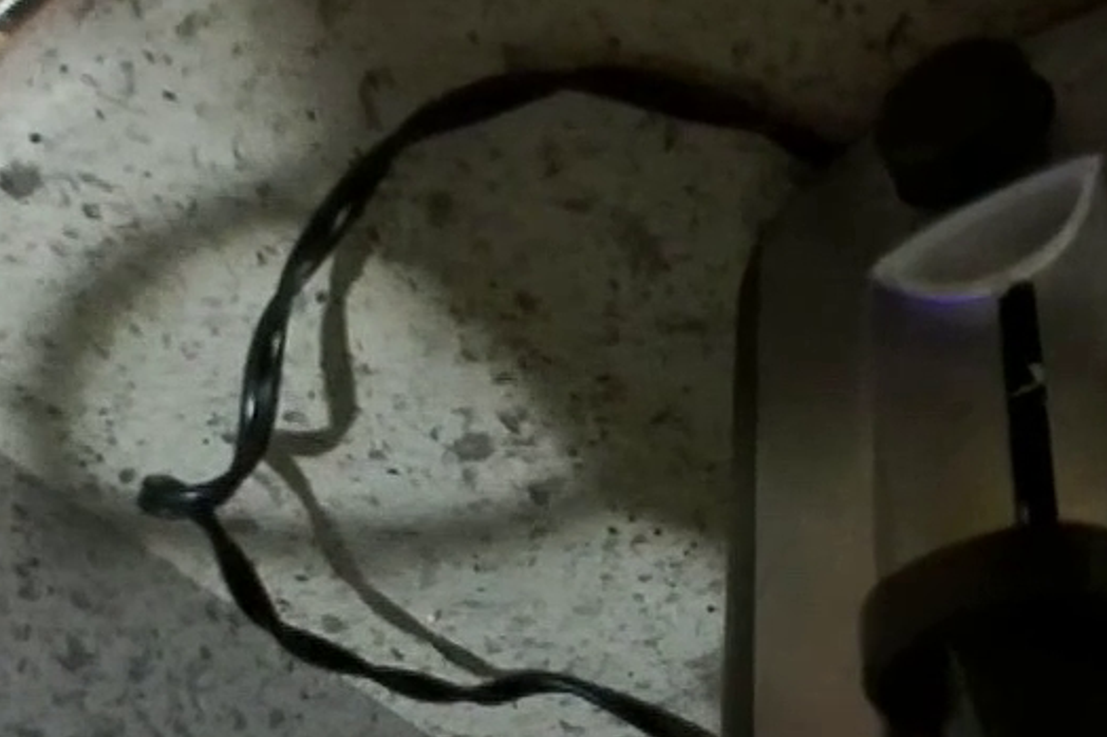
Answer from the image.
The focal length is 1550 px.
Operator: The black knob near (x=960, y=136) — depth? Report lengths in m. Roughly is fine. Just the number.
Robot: 0.25
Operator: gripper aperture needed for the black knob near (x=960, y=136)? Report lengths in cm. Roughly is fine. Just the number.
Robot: 3
